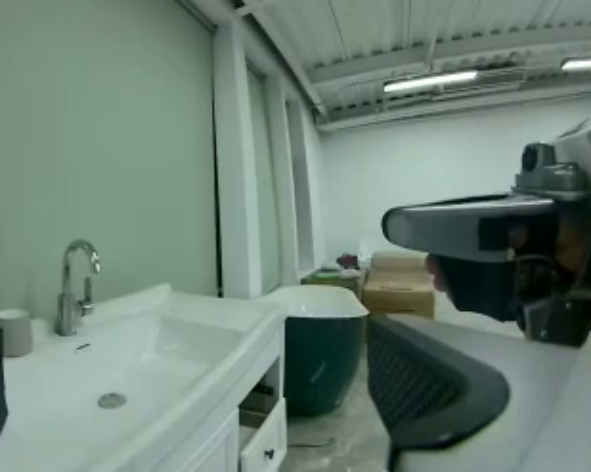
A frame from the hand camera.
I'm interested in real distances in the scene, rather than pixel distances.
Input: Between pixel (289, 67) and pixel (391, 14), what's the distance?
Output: They're about 1.26 meters apart.
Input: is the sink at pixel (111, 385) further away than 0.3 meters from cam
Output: yep
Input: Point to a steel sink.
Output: There isn't a steel sink in this view.
